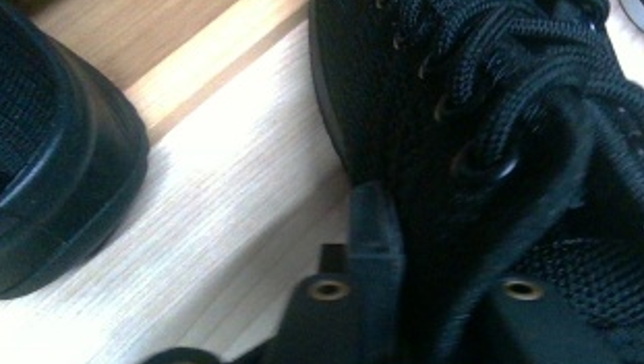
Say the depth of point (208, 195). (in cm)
17.8 cm

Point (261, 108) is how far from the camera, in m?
0.187 m

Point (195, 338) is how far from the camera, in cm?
16.2 cm

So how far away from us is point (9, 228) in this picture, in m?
0.129 m

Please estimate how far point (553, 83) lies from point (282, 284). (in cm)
11.6 cm

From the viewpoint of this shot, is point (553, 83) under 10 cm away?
yes

